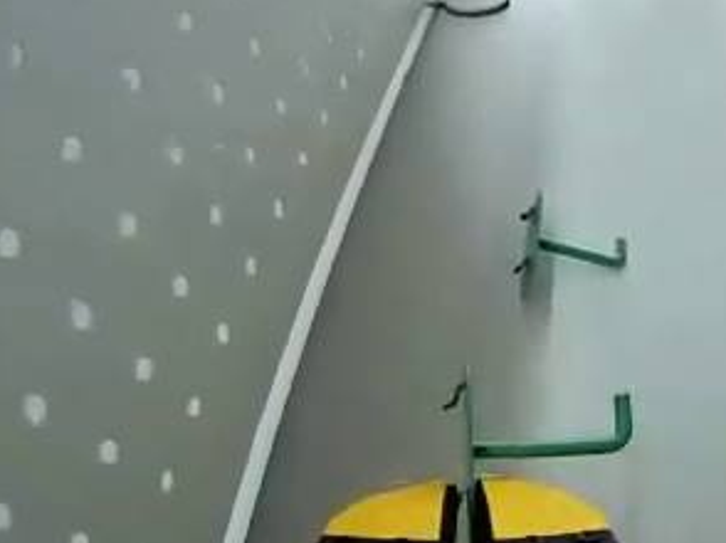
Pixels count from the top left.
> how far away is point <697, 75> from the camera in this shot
244 mm.
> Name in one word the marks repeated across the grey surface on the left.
Dots
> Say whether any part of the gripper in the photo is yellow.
Yes, it is.
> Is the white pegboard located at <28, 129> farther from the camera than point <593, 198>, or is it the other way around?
Point <593, 198>.
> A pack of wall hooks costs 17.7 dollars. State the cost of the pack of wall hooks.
17.7 dollars
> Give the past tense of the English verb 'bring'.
Brought
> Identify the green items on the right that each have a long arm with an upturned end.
They are green pegboard hooks.
